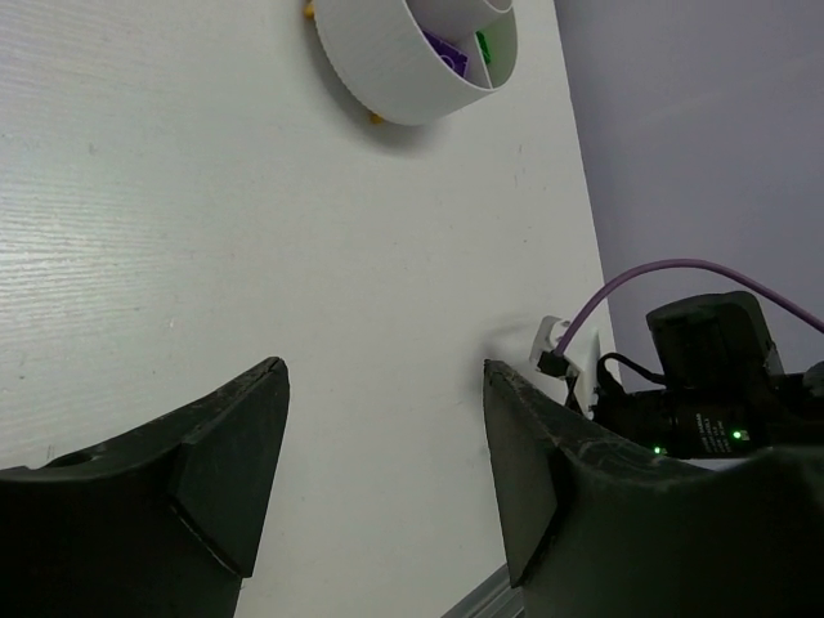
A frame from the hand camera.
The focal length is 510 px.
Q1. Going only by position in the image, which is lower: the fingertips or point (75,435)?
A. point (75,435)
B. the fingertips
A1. A

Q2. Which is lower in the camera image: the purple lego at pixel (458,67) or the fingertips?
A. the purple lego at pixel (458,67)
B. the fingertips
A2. B

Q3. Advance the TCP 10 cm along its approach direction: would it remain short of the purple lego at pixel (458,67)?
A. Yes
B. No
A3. A

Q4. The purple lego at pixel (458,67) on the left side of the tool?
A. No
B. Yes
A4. A

